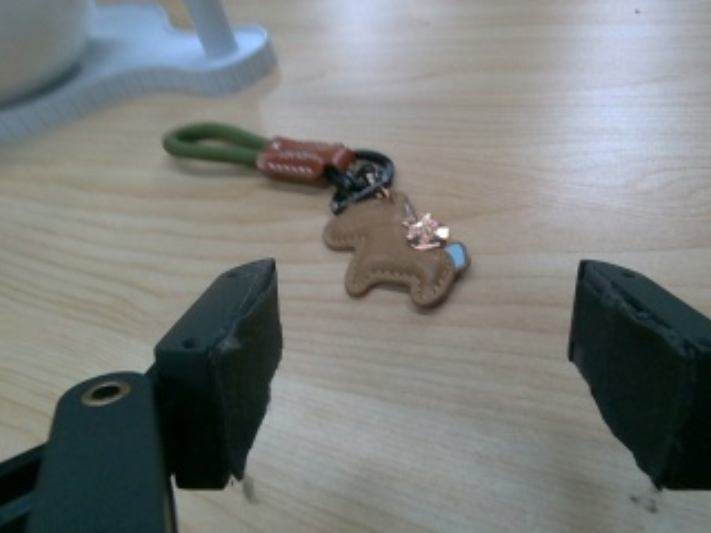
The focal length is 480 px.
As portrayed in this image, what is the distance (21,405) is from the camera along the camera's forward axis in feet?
0.529

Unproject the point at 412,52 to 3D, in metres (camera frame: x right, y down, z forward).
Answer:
(0.033, -0.122, 0.273)

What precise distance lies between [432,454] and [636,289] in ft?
0.222

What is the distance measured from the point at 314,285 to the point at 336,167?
0.177 feet

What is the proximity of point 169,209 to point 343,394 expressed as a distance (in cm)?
12.7

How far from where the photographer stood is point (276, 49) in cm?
31.1

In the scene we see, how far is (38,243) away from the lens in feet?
0.725

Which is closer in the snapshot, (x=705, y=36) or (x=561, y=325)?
(x=561, y=325)

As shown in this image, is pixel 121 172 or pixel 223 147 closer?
pixel 223 147

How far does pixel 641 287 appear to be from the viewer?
0.265 ft

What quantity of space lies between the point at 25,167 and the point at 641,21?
1.117 feet

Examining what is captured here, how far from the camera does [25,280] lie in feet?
0.673

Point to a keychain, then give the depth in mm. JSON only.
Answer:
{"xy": [396, 258], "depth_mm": 161}

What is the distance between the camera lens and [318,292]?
167mm

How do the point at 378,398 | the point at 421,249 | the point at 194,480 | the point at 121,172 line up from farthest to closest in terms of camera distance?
the point at 121,172, the point at 421,249, the point at 378,398, the point at 194,480

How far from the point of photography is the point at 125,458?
0.184 feet

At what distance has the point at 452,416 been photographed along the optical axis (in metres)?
0.128

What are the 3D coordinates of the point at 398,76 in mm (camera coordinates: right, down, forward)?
(23, -101, 256)
